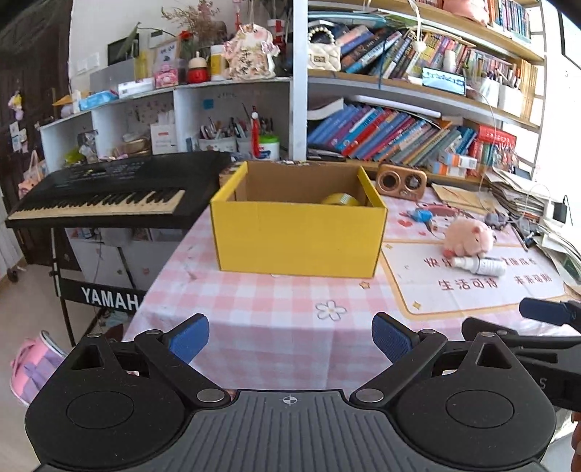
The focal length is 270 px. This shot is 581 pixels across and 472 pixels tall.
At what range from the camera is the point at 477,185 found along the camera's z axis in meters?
0.787

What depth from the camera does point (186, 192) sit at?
637 mm

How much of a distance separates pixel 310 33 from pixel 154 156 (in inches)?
25.02

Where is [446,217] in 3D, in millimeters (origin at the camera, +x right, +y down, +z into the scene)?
(392, -84, 602)

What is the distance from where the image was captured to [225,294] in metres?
0.369

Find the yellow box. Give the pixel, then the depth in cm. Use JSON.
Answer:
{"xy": [298, 236], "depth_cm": 36.5}

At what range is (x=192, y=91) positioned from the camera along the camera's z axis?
32.90 inches

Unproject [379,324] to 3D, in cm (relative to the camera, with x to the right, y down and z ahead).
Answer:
(4.4, 3.7, 12.6)

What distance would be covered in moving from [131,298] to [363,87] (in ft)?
3.708

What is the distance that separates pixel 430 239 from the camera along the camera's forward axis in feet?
1.663

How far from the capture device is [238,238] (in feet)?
1.230

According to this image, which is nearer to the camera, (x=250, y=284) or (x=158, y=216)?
(x=250, y=284)

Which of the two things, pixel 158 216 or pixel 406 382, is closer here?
pixel 406 382

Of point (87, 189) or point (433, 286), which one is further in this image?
point (87, 189)

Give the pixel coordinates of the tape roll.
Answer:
[341,200]

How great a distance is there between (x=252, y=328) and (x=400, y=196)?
546 millimetres

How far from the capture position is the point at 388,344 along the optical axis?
11.5 cm

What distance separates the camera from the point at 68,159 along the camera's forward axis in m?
0.879

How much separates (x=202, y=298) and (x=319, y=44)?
73.4cm
